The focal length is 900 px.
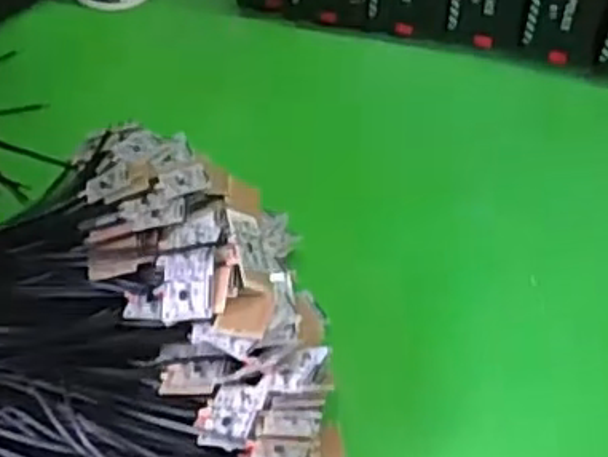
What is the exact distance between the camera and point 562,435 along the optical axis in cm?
46.3

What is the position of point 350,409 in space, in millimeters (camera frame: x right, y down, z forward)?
(25, 93, 471)

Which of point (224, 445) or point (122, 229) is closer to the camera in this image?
point (224, 445)

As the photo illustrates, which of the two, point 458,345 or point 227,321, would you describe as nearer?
point 227,321

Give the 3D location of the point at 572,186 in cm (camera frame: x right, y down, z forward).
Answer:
(18.9, -3.0, 61.8)

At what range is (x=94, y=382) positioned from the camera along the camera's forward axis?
45.3cm

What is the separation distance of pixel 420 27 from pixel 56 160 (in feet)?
0.870

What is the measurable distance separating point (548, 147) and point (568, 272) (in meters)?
0.139

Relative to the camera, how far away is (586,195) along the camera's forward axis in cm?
60.6

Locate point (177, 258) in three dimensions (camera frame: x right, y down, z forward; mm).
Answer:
(-62, 14, 461)

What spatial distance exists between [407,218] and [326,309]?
0.099 m

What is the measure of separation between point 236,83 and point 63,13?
0.485 feet

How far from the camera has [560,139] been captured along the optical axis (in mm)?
650

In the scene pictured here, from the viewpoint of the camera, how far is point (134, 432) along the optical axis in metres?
0.438

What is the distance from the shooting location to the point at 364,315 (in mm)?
512

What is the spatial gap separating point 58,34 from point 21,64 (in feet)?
0.128

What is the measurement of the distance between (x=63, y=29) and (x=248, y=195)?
0.793ft

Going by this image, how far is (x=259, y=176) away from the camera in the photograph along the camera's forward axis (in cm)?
58.0

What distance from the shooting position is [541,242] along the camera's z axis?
22.22 inches

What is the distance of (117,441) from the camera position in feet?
1.433
